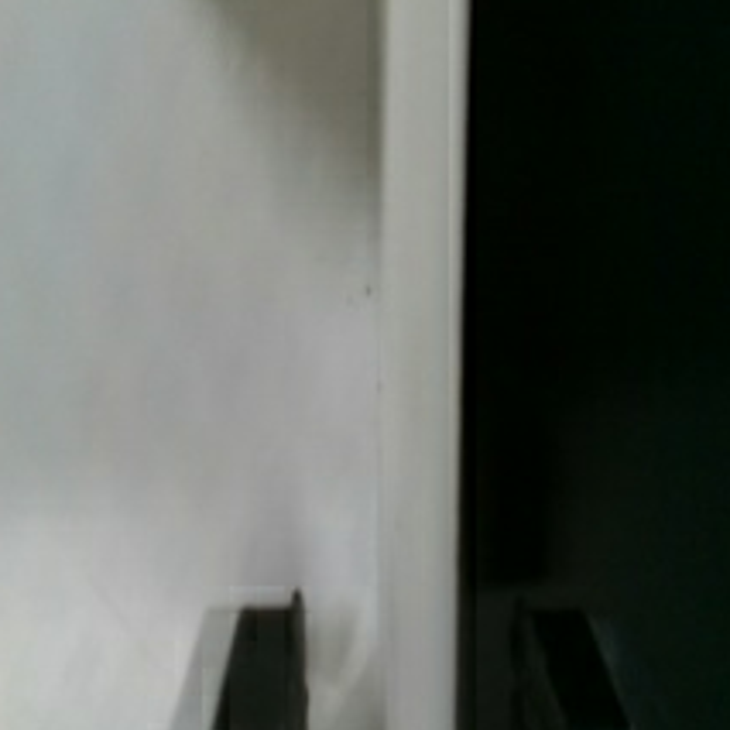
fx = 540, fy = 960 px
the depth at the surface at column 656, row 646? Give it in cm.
9.5
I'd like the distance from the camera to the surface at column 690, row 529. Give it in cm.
9.2
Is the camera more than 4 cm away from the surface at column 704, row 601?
Yes
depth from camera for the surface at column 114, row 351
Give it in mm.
74
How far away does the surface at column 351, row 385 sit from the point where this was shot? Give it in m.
0.078
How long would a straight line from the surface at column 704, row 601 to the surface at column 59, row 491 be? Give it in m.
0.104
